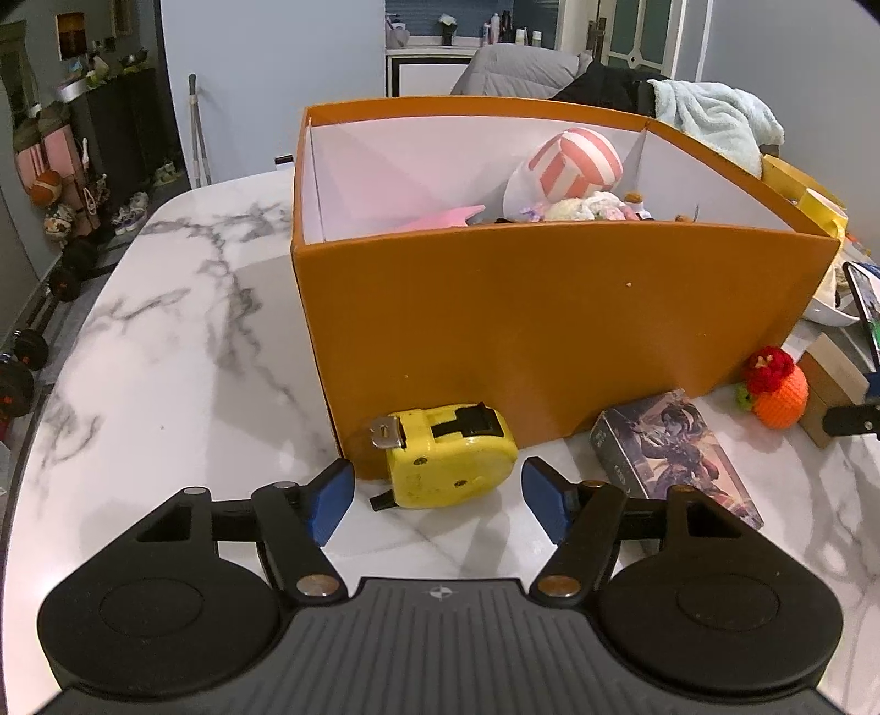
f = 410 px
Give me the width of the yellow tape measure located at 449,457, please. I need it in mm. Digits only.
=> 46
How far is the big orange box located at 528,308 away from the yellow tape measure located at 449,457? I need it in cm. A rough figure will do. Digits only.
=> 5
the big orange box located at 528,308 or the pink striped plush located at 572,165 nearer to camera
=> big orange box
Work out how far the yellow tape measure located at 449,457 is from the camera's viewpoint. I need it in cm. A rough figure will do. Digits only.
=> 13
